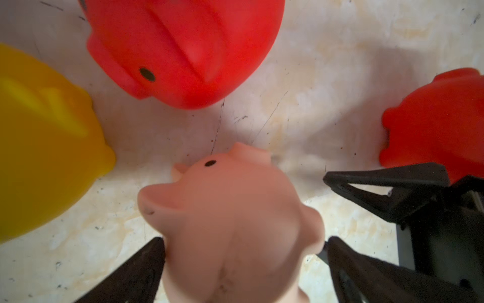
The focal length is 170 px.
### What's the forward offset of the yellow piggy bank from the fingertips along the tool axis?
0.4 in

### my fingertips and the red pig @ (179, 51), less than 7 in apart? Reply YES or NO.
YES

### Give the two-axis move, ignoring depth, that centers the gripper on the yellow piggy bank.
left 3.6 in and up 1.9 in

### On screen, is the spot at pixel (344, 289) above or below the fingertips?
below

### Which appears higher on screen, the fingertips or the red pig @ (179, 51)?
the red pig @ (179, 51)

